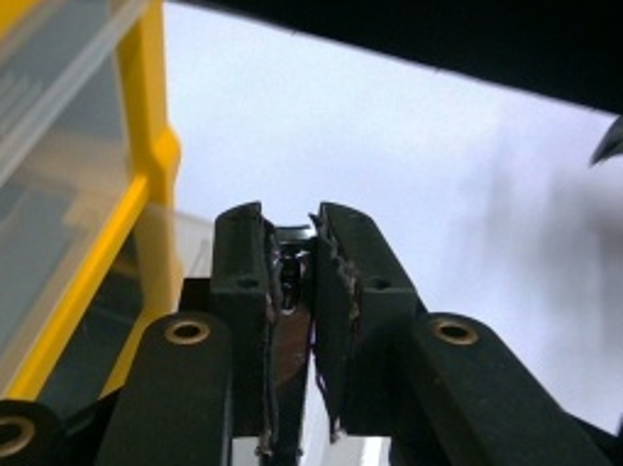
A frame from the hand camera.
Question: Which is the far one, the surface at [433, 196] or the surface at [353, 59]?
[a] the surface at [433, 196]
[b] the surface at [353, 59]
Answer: [b] the surface at [353, 59]

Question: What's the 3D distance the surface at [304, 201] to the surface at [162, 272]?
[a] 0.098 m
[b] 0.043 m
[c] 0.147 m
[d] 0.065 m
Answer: [c] 0.147 m

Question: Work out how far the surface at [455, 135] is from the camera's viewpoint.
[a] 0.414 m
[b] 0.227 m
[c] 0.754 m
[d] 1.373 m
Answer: [a] 0.414 m

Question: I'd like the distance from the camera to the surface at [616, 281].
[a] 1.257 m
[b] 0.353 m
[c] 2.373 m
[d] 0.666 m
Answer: [b] 0.353 m

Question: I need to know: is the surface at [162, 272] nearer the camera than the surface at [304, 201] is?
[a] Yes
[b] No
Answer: [a] Yes

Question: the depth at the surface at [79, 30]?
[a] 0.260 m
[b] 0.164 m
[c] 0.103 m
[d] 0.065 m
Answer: [c] 0.103 m

